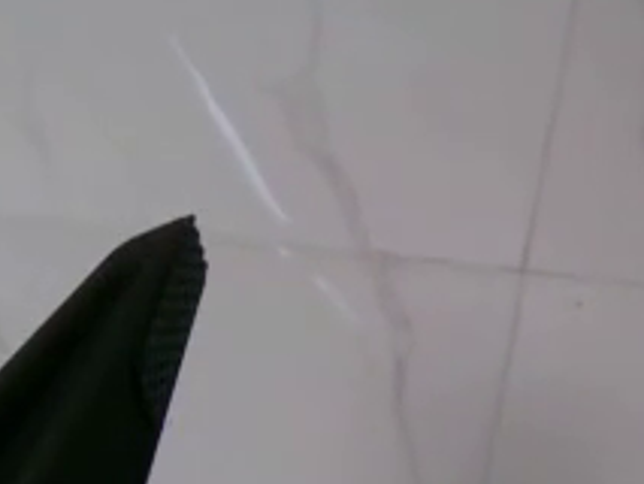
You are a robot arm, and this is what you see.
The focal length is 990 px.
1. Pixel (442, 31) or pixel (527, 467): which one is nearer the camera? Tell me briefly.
Pixel (527, 467) sits closer.
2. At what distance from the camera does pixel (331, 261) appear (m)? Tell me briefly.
Depth: 0.911 meters.
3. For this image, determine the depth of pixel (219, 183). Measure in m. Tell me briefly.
0.986 meters, roughly.
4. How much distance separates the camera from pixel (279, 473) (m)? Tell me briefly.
I'd estimate 0.833 meters.
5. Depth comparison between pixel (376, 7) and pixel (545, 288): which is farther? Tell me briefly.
I'd go with pixel (376, 7).
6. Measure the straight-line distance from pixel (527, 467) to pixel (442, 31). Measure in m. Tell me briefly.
I get 0.457 meters.
